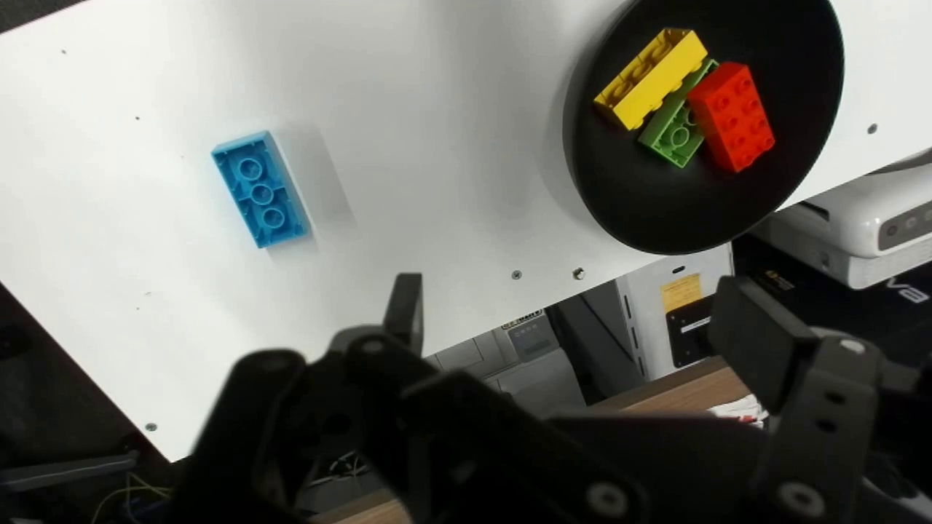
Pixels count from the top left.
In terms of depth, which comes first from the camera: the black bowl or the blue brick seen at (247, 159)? blue brick
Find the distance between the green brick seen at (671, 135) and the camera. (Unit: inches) 14.0
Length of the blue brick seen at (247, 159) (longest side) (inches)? 2.7
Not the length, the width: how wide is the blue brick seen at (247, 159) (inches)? 1.4
